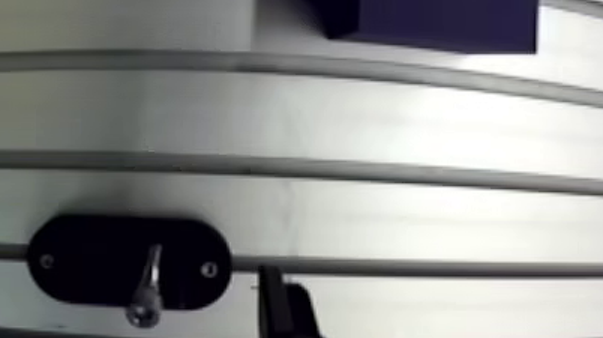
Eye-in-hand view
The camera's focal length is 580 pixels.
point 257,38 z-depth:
26.8 centimeters
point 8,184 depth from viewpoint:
26.6 centimeters
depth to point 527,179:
30.2 centimeters
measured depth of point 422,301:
30.3 centimeters
